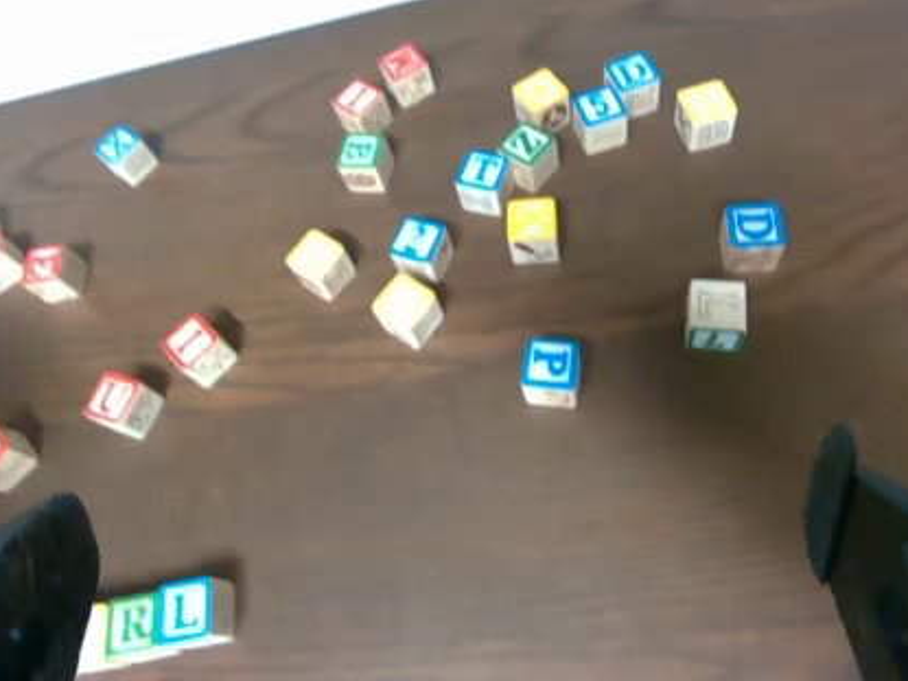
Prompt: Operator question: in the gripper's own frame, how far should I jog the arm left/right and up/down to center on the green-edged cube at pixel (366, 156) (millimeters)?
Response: 55 millimeters to the left / 55 millimeters down

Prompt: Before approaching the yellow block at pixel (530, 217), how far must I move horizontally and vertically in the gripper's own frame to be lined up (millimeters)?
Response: 54 millimeters to the right / 77 millimeters down

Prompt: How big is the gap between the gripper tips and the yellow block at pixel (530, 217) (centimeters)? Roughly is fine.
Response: About 36 centimeters

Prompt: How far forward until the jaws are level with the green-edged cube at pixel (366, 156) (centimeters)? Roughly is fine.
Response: About 42 centimeters

